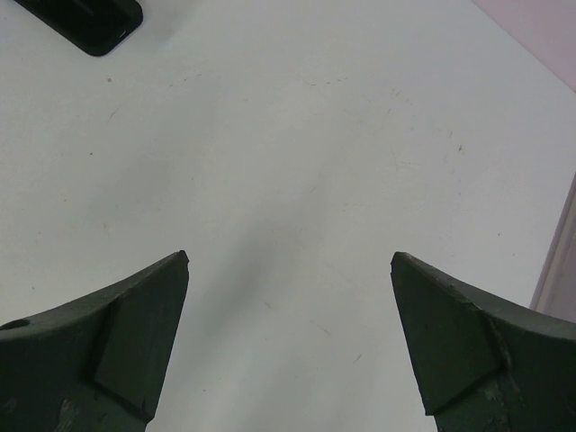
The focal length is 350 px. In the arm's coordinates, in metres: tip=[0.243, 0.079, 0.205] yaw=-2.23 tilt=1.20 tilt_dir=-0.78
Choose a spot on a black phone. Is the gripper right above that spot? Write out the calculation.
Black phone: at (94, 24)
Where the gripper would land: (232, 293)
Offset right in the image ≈ -0.149 m
Offset up in the image ≈ 0.254 m
Image right, in the arm's axes = (cos(yaw), sin(yaw)) = (cos(-2.23), sin(-2.23)) = (-0.612, -0.790)
Image up, in the arm's axes = (-sin(yaw), cos(yaw)) = (0.790, -0.612)
Move = offset right × image right + offset up × image up = -0.149 × (-0.612, -0.790) + 0.254 × (0.790, -0.612) = (0.292, -0.038) m
Goal = tip + move = (0.243, 0.079) + (0.292, -0.038) = (0.535, 0.041) m
Distance to move = √(0.292² + (-0.038)²) = 0.294 m
Lined up (within 0.02 m)? 0.294 ≥ 0.02, so no
